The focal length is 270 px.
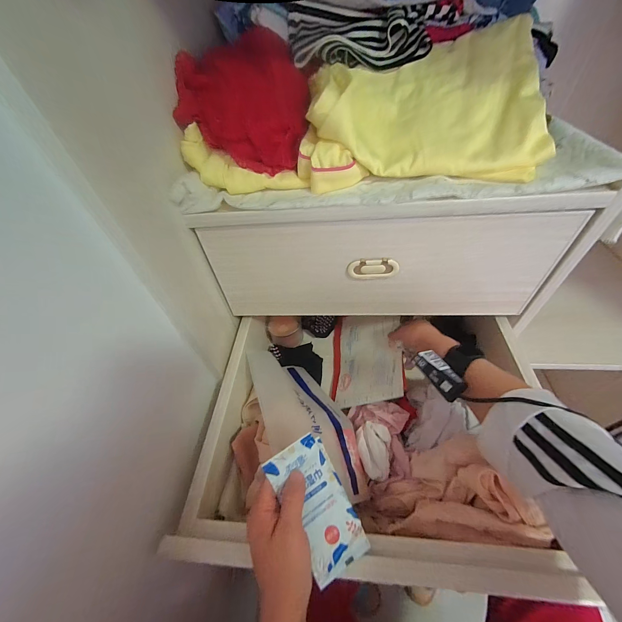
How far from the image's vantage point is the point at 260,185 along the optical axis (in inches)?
14.08

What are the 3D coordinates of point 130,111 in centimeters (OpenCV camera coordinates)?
(-18.0, -19.8, 27.2)

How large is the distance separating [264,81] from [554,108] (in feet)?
2.42

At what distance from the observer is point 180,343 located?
1.232ft

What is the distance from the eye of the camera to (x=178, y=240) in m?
0.35

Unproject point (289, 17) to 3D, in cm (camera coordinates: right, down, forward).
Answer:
(-2.8, -39.4, 36.7)

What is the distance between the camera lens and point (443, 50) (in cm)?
35.4

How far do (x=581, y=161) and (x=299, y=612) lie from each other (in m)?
0.55

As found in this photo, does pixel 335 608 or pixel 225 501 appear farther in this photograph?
pixel 335 608

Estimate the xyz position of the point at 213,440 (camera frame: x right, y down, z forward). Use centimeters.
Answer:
(-13.7, 18.2, 38.3)

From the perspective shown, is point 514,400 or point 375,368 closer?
point 514,400

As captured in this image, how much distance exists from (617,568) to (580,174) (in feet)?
1.16

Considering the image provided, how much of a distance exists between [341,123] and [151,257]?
0.855 feet

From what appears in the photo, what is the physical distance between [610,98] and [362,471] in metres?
0.96

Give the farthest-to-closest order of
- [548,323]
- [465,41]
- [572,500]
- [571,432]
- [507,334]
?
[548,323], [507,334], [465,41], [571,432], [572,500]

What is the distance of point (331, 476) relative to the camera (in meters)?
0.29

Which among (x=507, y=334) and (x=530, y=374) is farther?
(x=507, y=334)

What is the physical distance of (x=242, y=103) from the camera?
1.108 ft

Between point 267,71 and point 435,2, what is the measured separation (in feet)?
0.81

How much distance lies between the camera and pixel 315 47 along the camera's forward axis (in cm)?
34.3

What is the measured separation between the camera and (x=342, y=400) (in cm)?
52.6

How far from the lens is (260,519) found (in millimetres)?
256

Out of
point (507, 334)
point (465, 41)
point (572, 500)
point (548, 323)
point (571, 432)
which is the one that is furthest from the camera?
point (548, 323)
